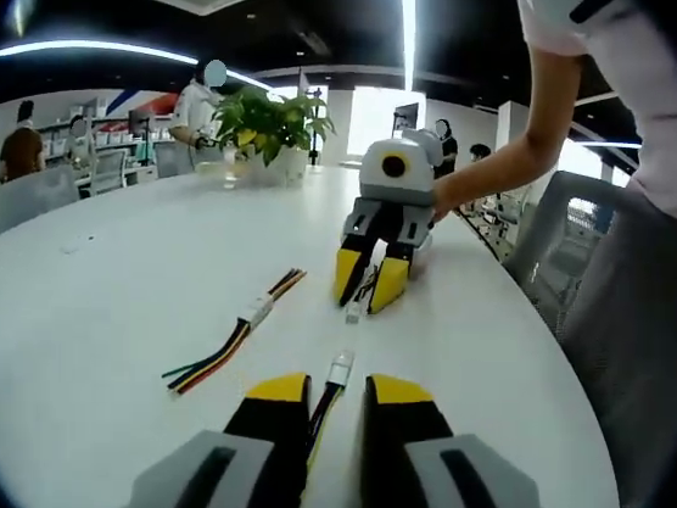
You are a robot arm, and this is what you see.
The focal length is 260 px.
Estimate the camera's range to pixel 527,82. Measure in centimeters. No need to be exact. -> I'd estimate 263 centimeters.
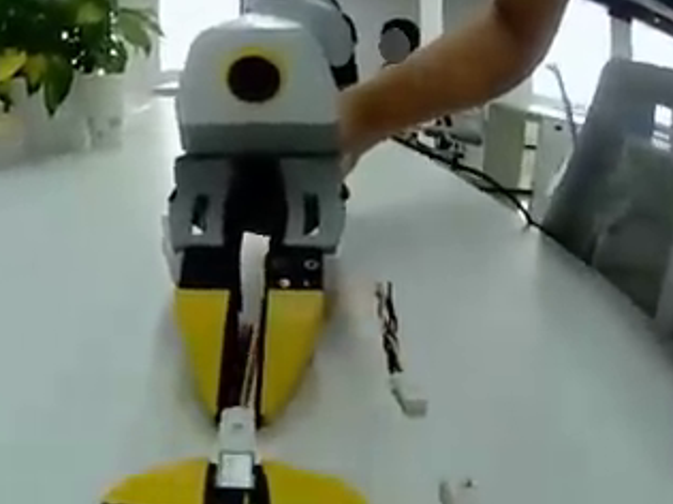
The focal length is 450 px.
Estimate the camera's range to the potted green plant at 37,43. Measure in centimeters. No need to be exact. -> I'd estimate 48 centimeters.
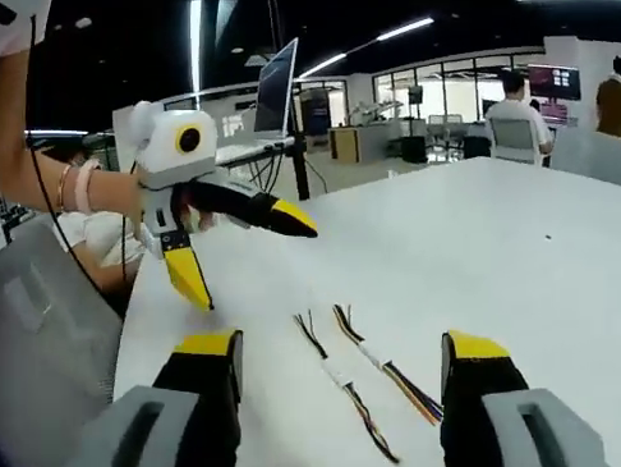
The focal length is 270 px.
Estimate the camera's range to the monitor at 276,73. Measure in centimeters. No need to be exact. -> I'd estimate 63 centimeters.
